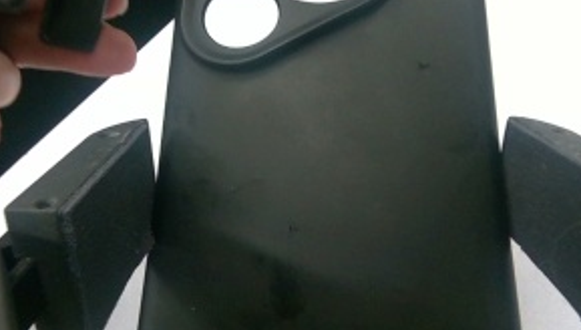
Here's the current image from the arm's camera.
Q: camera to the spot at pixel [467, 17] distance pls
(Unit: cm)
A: 9.8 centimetres.
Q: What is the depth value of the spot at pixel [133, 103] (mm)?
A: 361 millimetres.
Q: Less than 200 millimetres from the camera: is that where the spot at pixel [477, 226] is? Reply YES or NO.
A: YES.
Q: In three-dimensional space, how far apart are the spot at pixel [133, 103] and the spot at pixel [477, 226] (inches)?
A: 12.8 inches.
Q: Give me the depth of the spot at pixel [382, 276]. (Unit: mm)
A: 88 millimetres.
